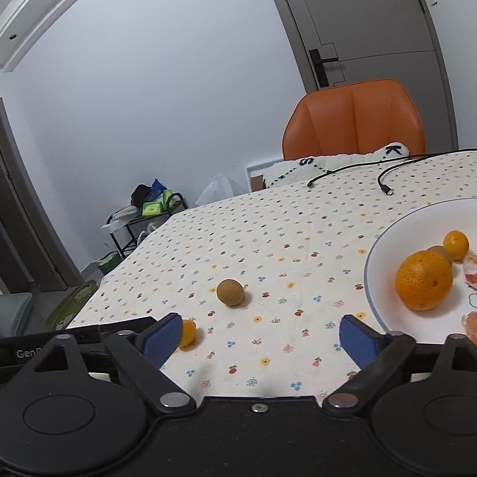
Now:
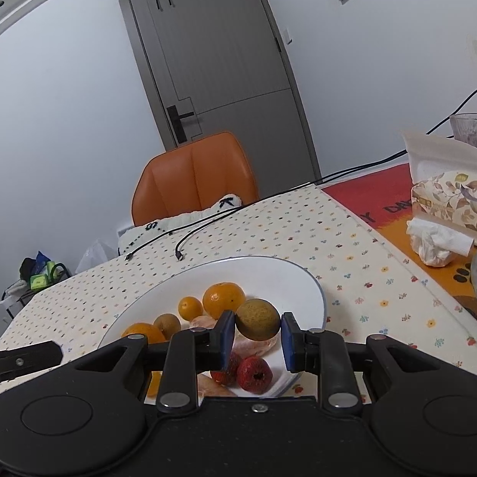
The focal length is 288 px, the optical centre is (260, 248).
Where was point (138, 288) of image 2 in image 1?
[344, 216]
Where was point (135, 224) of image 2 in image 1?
[285, 158]
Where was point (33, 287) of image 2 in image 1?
[144, 214]
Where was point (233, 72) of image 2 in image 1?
[377, 24]
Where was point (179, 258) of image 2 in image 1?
[388, 193]
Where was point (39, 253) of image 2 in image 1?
[156, 181]
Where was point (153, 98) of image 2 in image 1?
[294, 39]
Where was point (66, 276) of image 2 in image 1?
[186, 205]
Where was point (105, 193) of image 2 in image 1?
[237, 128]
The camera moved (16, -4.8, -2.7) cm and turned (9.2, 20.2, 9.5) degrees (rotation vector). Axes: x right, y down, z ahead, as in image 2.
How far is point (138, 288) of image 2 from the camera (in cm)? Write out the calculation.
Match in image 1: (344, 216)
Lens distortion: too large to triangulate
Estimated depth ≈ 40.5 cm
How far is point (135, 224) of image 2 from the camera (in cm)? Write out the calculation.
Match in image 1: (285, 158)
Lens distortion: too large to triangulate
Estimated depth ≈ 95.5 cm
